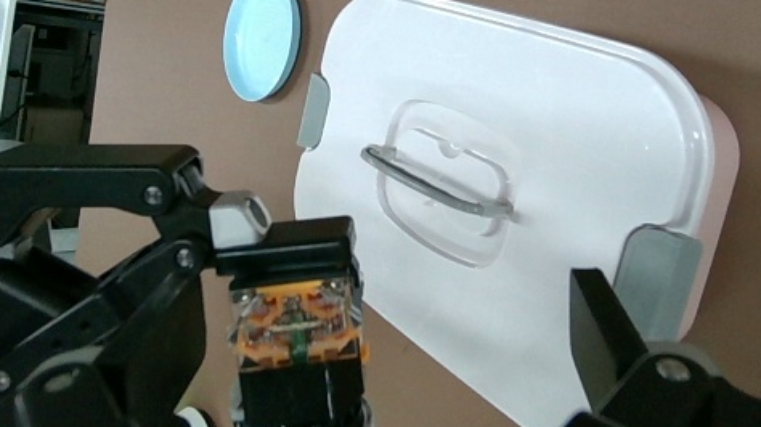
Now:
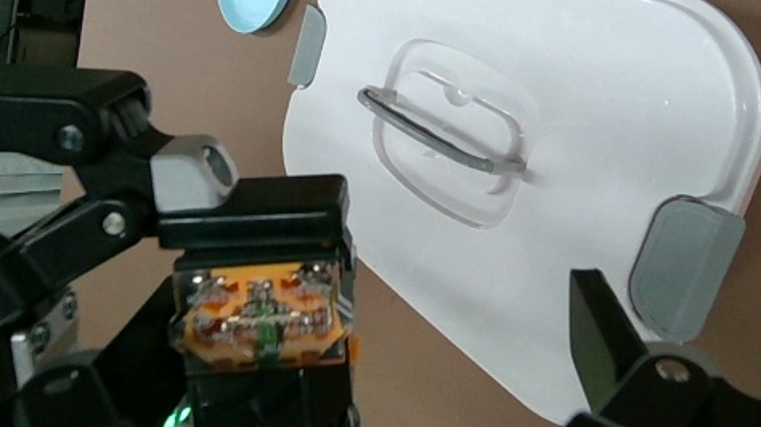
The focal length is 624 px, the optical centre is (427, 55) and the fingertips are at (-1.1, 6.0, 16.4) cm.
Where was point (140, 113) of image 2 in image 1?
[197, 175]
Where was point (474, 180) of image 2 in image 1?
[469, 224]
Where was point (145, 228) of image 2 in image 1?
[206, 261]
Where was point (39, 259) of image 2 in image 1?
[130, 287]
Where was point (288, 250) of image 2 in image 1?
[312, 271]
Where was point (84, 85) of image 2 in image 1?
[160, 156]
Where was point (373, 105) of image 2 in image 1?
[375, 161]
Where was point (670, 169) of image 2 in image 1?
[634, 202]
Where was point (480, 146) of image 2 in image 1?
[472, 193]
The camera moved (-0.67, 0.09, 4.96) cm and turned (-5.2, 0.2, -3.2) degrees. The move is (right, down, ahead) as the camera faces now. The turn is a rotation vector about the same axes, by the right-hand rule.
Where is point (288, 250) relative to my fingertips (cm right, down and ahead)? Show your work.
In image 1: (312, 271)
Lens distortion: small
Corrected for the turn = (312, 271) rotated by (5.2, -0.2, 3.2) degrees = (303, 203)
Disparity in y = 203 − 250 = -47 px
Pixels from centre = 203 − 55 = 148 px
Depth = (focal length × move down − pixels from centre × move ahead) ÷ disparity = (624 × 0.09 − 148 × 4.96) ÷ (-47) = (56.16 − 734.08) ÷ (-47) = -677.92 ÷ (-47) = 14.4 cm
Right of the camera = (x − centre x) × depth ÷ focal length = (288 − 427) × 14.4 ÷ 624 = -3.2 cm
Down from the camera = (y − centre y) × depth ÷ focal length = (250 − 55) × 14.4 ÷ 624 = 4.5 cm
From the fingertips = (right, down, depth) − fingertips = (-3.2, 4.5, 14.4) − (-1.1, 6.0, 16.4) = (-2.1, -1.5, -2.0) cm
Between the fingers? maybe
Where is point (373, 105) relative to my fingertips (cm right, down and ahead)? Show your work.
In image 1: (375, 161)
Lens distortion: small
Corrected for the turn = (375, 161) rotated by (5.2, -0.2, 3.2) degrees = (369, 100)
Disparity in y = 100 − 105 = -5 px, too small to triangulate
Depth by eye ≈ 38.1 cm
Right of the camera = (x − centre x) × depth ÷ focal length = (373 − 427) × 38.1 ÷ 624 = -3.3 cm
Down from the camera = (y − centre y) × depth ÷ focal length = (105 − 55) × 38.1 ÷ 624 = 3.1 cm
From the fingertips = (right, down, depth) − fingertips = (-3.3, 3.1, 38.1) − (-1.1, 6.0, 16.4) = (-2.2, -2.9, 21.7) cm
Between the fingers? no
